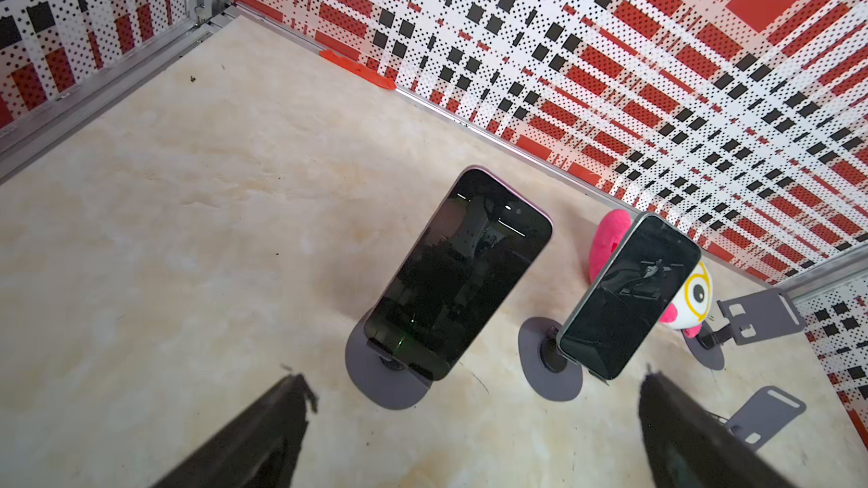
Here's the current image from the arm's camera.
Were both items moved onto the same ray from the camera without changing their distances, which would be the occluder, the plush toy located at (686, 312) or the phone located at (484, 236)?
the phone
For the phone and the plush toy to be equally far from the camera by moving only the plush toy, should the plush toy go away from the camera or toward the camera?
toward the camera
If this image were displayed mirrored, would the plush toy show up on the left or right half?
left
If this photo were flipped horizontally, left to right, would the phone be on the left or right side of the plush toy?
right
